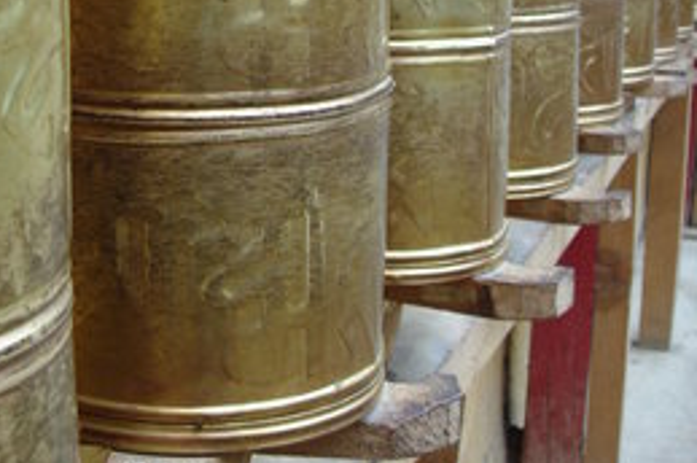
### Relative to the camera, is the wooden ledge at (496, 292) nearer than the wooden bracket at (396, 423)?
no

### How much greater is the camera distance to the wooden plank at (609, 356) than to point (1, 305)? In feet, please. A rough figure will do.
10 ft

### Depth of point (9, 281) from the viewer? In feet, please. A rough figure will do.
4 ft

### How far does point (203, 208) lie from the point of view of this shot? In feet, please. A rough figure will do.
5 ft

### For the log: distance between the wooden plank at (609, 356) and the wooden ledge at (496, 292)? In feet, please. A rough figure will do.
8 ft

### How far from the camera would you say point (178, 87) is? In feet, please. A rough figure will do.
5 ft

### Estimate how far the wooden bracket at (396, 423) lies from point (203, 208) in the physical scene. In feet, please. A rough figure will do.
1 ft

### Taking depth into account, what's the distance between point (178, 87) and point (1, 305)? In feet, please. A rough figure will do.
1 ft

